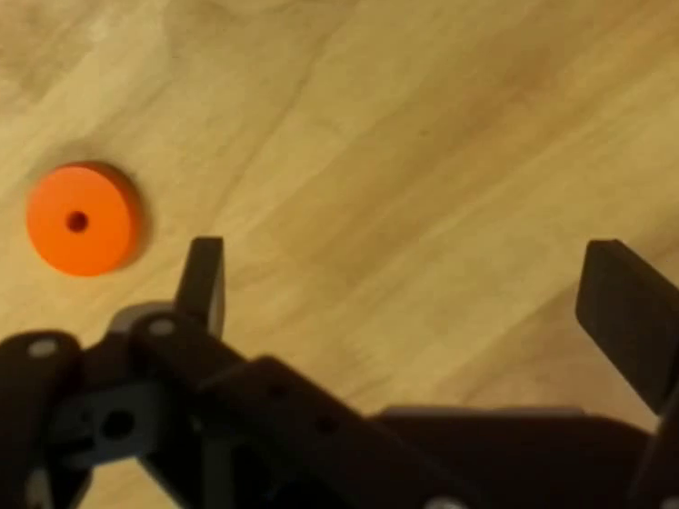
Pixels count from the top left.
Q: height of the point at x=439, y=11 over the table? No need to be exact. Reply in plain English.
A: Its height is 0 centimetres.
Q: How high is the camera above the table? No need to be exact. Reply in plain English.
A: The camera is at 21 centimetres.
